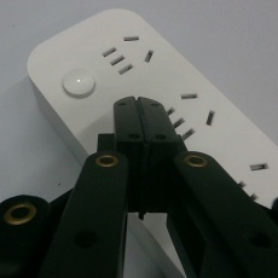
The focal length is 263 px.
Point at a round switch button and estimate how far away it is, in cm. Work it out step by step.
Position in the image: (79, 84)
Endpoints: (63, 83), (94, 83)
Size in the image = 94 - 63 = 31 px
Actual size ~ 1.4 cm
Distance = focal length * actual size / size in the image = 263 * 1.4 / 31 = 11.9 cm
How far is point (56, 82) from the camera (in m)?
0.121
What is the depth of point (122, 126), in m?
0.088
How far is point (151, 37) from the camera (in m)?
0.135
